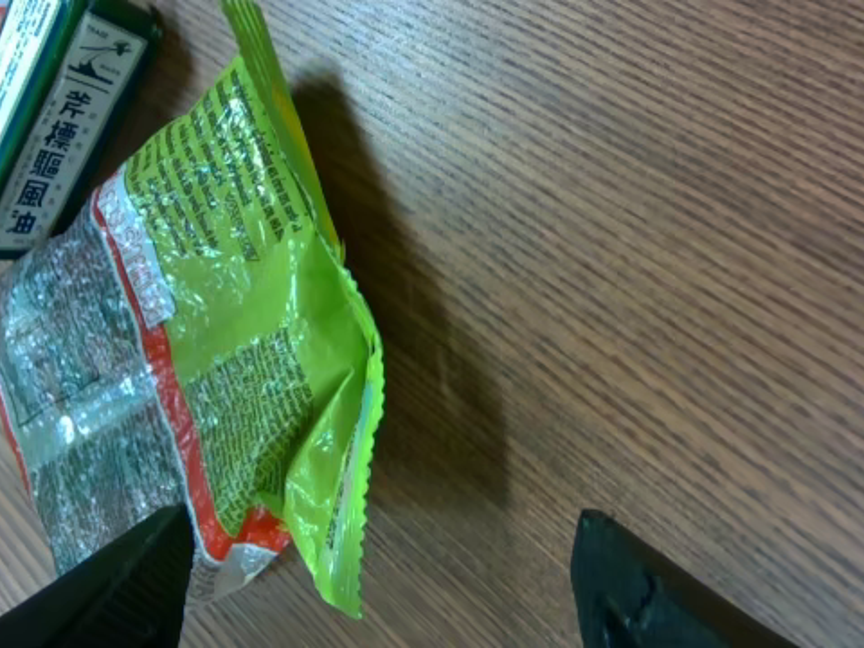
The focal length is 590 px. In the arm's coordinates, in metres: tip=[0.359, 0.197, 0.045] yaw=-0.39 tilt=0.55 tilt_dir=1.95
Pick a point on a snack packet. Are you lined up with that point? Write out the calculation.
Snack packet: at (177, 333)
Spot straight below the gripper: (471, 453)
Gap right in the picture ≈ -0.076 m
Gap up in the picture ≈ 0.029 m
Picture right, in the arm's axes = (cos(yaw), sin(yaw)) = (cos(-0.39), sin(-0.39)) = (0.925, -0.380)
Picture up, in the arm's axes = (-sin(yaw), cos(yaw)) = (0.380, 0.925)
Move = gap right × picture right + gap up × picture up = -0.076 × (0.925, -0.380) + 0.029 × (0.380, 0.925) = (-0.059, 0.056) m
New position = tip + move = (0.359, 0.197) + (-0.059, 0.056) = (0.300, 0.253) m
Distance to move = √((-0.059)² + 0.056²) = 0.081 m
Lined up (within 0.02 m)? 0.081 ≥ 0.02, so no
